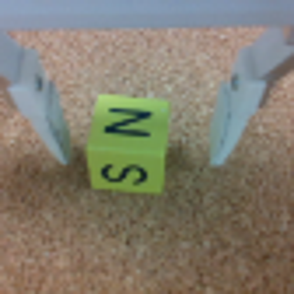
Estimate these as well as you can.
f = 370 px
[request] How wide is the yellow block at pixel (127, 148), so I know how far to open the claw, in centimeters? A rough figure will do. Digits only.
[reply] 3
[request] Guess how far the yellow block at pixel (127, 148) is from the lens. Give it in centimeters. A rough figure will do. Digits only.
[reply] 16
